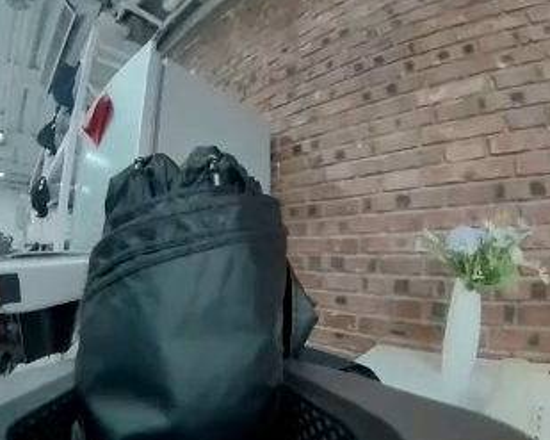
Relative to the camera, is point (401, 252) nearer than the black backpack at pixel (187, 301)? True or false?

false

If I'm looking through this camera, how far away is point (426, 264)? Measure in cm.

73.8 cm

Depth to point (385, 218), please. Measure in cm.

82.1 cm

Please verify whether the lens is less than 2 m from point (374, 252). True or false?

true

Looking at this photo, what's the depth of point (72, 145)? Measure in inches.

32.8 in

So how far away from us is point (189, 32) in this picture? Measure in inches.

64.0 in

